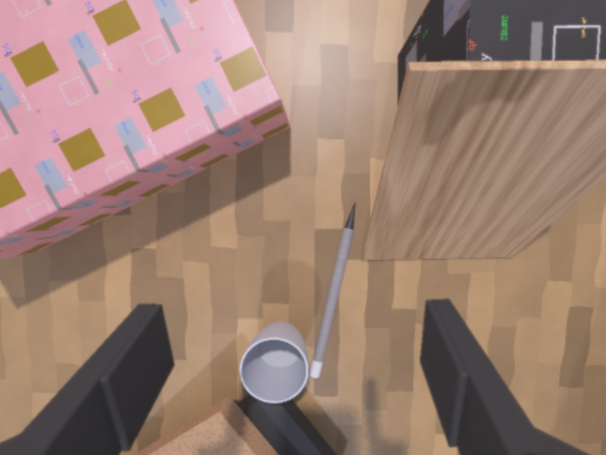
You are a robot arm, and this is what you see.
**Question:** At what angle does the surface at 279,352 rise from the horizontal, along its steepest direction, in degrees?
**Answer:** approx. 0°

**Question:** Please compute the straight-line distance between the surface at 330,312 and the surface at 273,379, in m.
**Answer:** approx. 0.069 m

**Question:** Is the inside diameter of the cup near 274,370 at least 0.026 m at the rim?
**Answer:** yes

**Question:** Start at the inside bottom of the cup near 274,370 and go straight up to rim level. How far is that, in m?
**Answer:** approx. 0.046 m

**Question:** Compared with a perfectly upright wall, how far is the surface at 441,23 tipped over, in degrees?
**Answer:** approx. 0°

